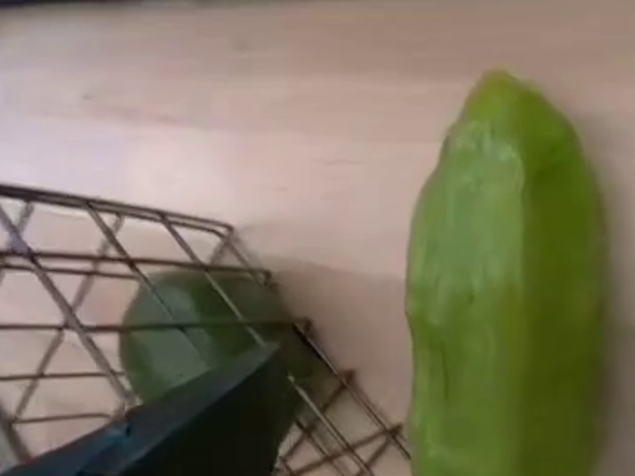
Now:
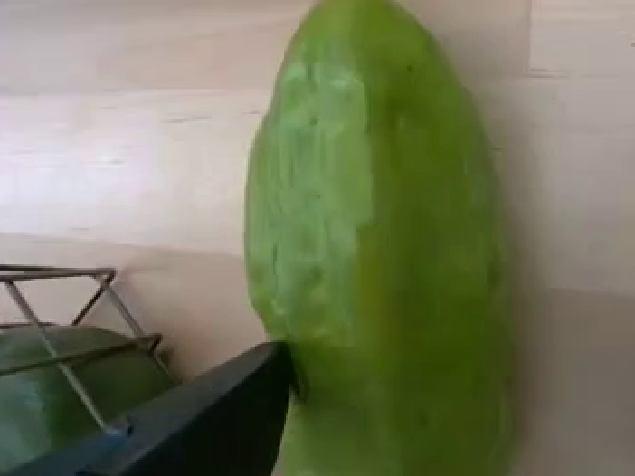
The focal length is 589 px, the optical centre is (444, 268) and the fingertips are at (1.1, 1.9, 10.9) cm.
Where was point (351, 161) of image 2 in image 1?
[507, 215]
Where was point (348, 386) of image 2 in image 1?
[486, 386]
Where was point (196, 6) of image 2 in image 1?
[359, 72]
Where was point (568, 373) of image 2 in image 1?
out of view
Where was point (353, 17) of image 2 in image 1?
[512, 105]
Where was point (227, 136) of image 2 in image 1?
[373, 178]
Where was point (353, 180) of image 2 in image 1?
[507, 229]
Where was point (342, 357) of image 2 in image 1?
[485, 363]
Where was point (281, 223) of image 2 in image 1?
[444, 256]
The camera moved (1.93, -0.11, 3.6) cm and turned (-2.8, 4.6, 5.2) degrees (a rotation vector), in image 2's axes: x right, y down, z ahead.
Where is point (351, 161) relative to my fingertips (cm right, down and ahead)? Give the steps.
Same point in image 1: (507, 215)
Lens distortion: small
Corrected for the turn = (507, 215) rotated by (2.8, -4.6, -5.2) degrees = (453, 183)
Disparity in x = 453 − 351 = 102 px
Pixels from centre = 453 − 444 = 9 px
Depth = (focal length × move right − pixels from centre × move ahead) ÷ disparity = (589 × 1.93 − 9 × 3.6) ÷ 102 = (1136.77 − 32.4) ÷ 102 = 1104.37 ÷ 102 = 10.8 cm
Right of the camera = (x − centre x) × depth ÷ focal length = (351 − 444) × 10.8 ÷ 589 = -1.7 cm
Down from the camera = (y − centre y) × depth ÷ focal length = (161 − 268) × 10.8 ÷ 589 = -2.0 cm
From the fingertips = (right, down, depth) − fingertips = (-1.7, -2.0, 10.8) − (1.1, 1.9, 10.9) = (-2.8, -3.9, -0.1) cm
Would closing now pinch that exact spot? no
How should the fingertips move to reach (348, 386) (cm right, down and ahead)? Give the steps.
Same point in image 1: (486, 386)
Lens distortion: small
Corrected for the turn = (486, 386) rotated by (2.8, -4.6, -5.2) degrees = (448, 354)
Disparity in x = 448 − 348 = 100 px
Pixels from centre = 448 − 444 = 4 px
Depth = (focal length × move right − pixels from centre × move ahead) ÷ disparity = (589 × 1.93 − 4 × 3.6) ÷ 100 = (1136.77 − 14.4) ÷ 100 = 1122.37 ÷ 100 = 11.2 cm
Right of the camera = (x − centre x) × depth ÷ focal length = (348 − 444) × 11.2 ÷ 589 = -1.8 cm
Down from the camera = (y − centre y) × depth ÷ focal length = (386 − 268) × 11.2 ÷ 589 = 2.2 cm
From the fingertips = (right, down, depth) − fingertips = (-1.8, 2.2, 11.2) − (1.1, 1.9, 10.9) = (-2.9, 0.3, 0.3) cm
Would closing now pinch that exact spot? maybe
